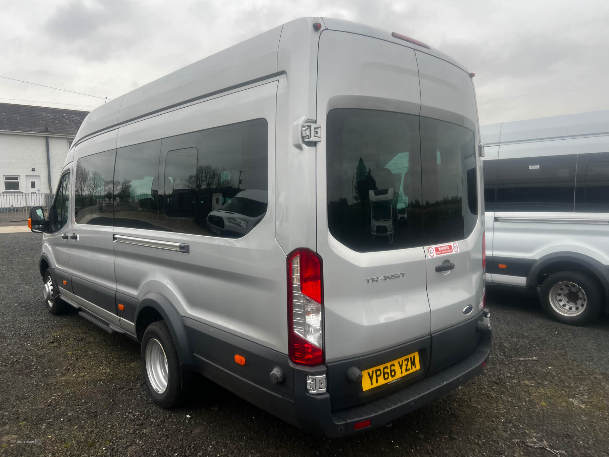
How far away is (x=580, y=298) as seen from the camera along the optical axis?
515 centimetres

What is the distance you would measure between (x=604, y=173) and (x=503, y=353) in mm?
2450

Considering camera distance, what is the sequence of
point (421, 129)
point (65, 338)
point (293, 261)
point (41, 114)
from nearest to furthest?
point (293, 261), point (421, 129), point (65, 338), point (41, 114)

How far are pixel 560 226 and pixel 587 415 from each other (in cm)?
275

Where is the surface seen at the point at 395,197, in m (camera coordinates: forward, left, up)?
(2.47, -0.52, 0.18)

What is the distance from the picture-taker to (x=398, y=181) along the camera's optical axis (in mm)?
2494

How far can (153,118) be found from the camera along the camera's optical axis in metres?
3.34

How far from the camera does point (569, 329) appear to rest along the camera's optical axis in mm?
5048

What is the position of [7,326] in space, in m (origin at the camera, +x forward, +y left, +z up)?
(5.20, 3.61, -1.19)

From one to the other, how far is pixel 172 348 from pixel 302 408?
1.28 metres

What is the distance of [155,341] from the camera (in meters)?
3.28

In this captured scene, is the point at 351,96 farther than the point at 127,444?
No

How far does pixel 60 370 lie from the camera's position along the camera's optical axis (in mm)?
3926

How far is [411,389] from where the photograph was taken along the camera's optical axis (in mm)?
2485

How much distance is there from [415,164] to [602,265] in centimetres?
358

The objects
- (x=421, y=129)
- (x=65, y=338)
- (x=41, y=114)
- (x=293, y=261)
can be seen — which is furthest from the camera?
(x=41, y=114)

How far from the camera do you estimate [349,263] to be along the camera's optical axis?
2.21m

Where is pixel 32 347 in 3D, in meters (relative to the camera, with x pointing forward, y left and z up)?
(4.52, 2.87, -1.25)

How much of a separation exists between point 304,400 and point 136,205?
2.24 m

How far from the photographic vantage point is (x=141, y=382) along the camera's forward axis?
12.1 ft

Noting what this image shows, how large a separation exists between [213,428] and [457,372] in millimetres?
1676

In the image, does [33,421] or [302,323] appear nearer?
[302,323]

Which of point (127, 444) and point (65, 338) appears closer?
point (127, 444)
